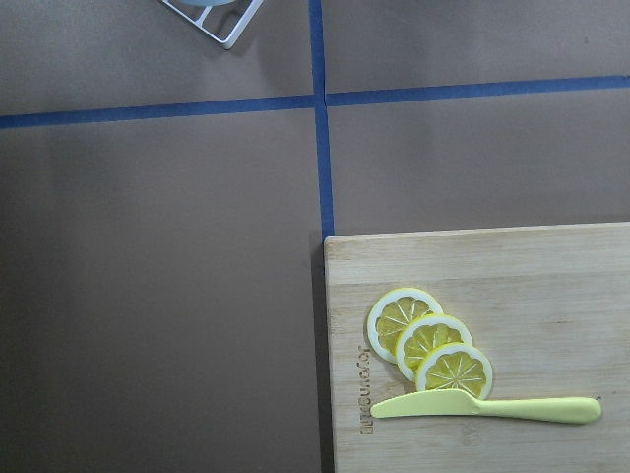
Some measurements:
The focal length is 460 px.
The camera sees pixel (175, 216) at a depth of 364 mm.
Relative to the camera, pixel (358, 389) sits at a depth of 354 mm.
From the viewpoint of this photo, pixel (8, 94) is 361 mm away.
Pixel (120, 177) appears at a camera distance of 363 mm.
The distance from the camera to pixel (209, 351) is 369 mm.
